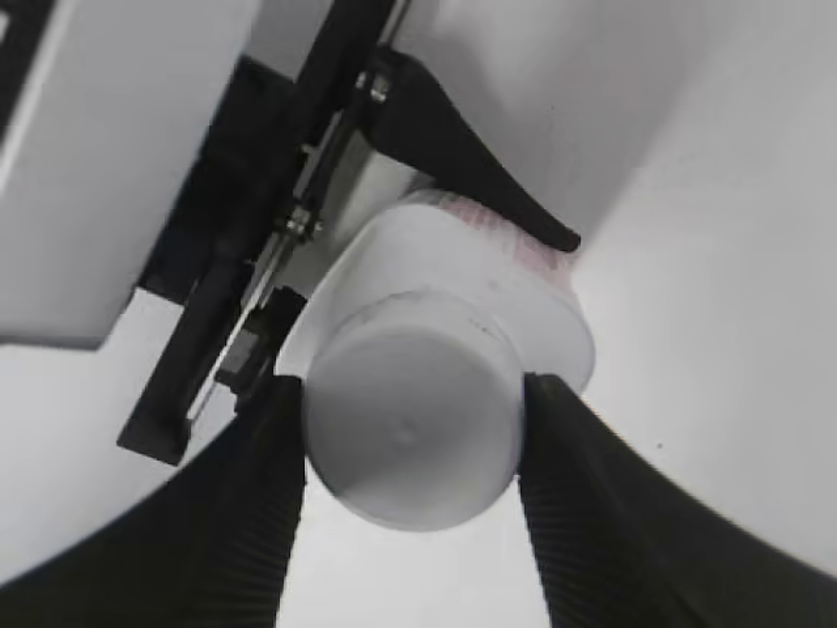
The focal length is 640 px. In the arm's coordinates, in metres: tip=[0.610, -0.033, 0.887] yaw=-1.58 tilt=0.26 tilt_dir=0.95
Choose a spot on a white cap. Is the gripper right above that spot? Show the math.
White cap: at (408, 425)
Going straight down, the gripper lands at: (416, 424)
Gap right in the image ≈ 0.001 m
Gap up in the image ≈ 0.008 m
Image right, in the arm's axes = (cos(yaw), sin(yaw)) = (cos(-1.58), sin(-1.58)) = (-0.009, -1.000)
Image up, in the arm's axes = (-sin(yaw), cos(yaw)) = (1.000, -0.009)
Move = gap right × image right + gap up × image up = 0.001 × (-0.009, -1.000) + 0.008 × (1.000, -0.009) = (0.008, -0.001) m
New position = tip + move = (0.610, -0.033) + (0.008, -0.001) = (0.618, -0.034) m
Distance to move = √(0.008² + (-0.001)²) = 0.008 m
Lined up (within 0.02 m)? 0.008 < 0.02, so yes
